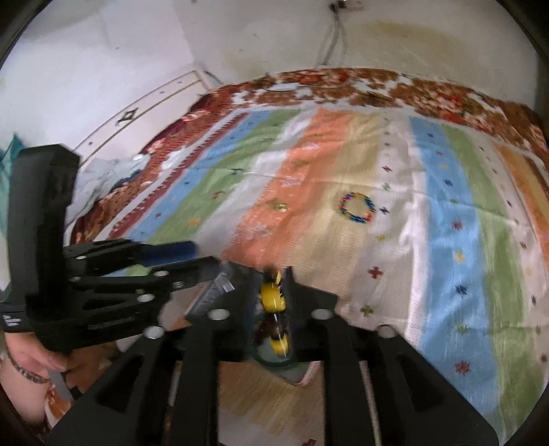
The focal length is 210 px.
How far does the surface at (281, 194) sit from the surface at (291, 124)? Answer: 32.3 cm.
In three-dimensional space, how far apart are the surface at (259, 220) and the surface at (265, 79)? Answer: 97.9 cm.
farther from camera: the surface at (298, 143) or the surface at (291, 124)? Answer: The surface at (291, 124).
What is the depth value of the surface at (281, 194)? Answer: 40.3 cm.
Looking from the camera, how much further away is the surface at (265, 79) than the surface at (259, 220)? Answer: 58.7 cm.
Judging by depth only, is the surface at (421, 237) nearer to the viewer than the surface at (156, 214)? Write 1 for yes and 0 for no. Answer: 1
Please give distance of the surface at (421, 237) from the surface at (156, 214). Answer: 54.7 cm.
